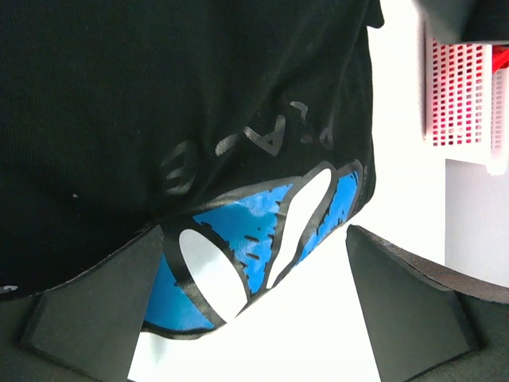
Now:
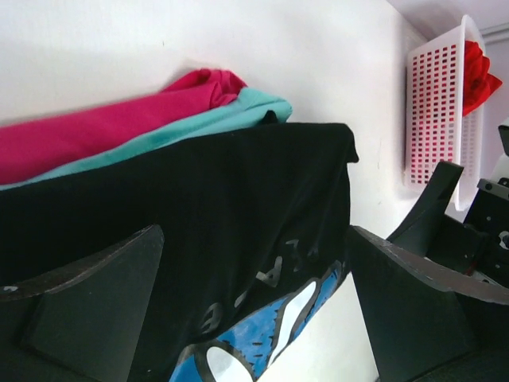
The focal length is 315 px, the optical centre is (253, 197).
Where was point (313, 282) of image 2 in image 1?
[327, 171]
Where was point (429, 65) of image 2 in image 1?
hidden
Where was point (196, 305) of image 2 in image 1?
[155, 124]
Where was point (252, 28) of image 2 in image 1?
out of view
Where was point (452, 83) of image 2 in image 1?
hidden
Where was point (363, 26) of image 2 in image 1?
out of view
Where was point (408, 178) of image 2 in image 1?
[429, 142]
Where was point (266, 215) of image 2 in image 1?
[262, 36]
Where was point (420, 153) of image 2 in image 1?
[443, 113]
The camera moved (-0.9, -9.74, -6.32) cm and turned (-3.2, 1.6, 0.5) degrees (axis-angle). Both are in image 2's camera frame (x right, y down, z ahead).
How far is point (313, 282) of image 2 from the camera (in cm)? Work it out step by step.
Same point in image 1: (327, 171)
Lens distortion: small
With the camera's turn undone = (327, 171) rotated by (3.2, -1.6, -0.5) degrees = (318, 153)
Parallax in y = 153 - 282 = -129 px
Pixels from centre = 153 - 197 = -44 px
Depth = (focal length * move down - pixels from centre * move ahead) / parallax = (315 * (-9.74) - (-44) * (-6.32)) / (-129) = (-3068.1 - 278.08) / (-129) = -3346.18 / (-129) = 25.9 cm
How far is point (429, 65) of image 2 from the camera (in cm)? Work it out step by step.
Same point in image 1: hidden, so can't triangulate
Depth: about 58.6 cm
